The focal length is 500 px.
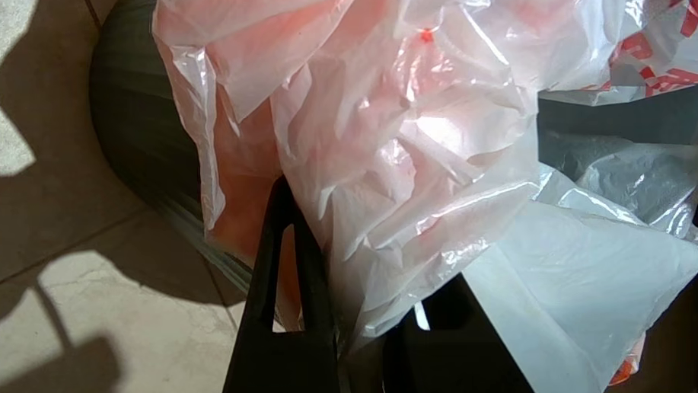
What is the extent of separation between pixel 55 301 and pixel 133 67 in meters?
0.184

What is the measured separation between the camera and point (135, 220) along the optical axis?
1.213 ft

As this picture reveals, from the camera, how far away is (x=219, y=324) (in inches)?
16.74

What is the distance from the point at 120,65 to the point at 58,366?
22.8 cm

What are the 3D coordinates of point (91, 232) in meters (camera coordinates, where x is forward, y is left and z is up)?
(0.350, 0.193, -0.027)

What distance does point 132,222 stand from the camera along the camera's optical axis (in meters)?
0.368

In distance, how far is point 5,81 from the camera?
0.305 meters

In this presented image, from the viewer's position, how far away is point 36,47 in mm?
314

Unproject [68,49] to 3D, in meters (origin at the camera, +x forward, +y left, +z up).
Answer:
(0.326, 0.196, 0.103)

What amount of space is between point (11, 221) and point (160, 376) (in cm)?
17.3

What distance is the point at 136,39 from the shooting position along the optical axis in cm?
29.4

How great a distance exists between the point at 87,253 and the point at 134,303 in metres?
0.056

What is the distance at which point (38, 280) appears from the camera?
33.1 cm

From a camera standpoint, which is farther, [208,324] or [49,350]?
[208,324]

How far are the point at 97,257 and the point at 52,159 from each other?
0.079 metres

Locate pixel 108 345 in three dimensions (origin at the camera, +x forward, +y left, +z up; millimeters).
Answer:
(367, 189, -117)

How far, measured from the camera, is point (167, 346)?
1.303 feet

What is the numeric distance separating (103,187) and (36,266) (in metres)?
0.073

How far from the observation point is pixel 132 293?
374 millimetres
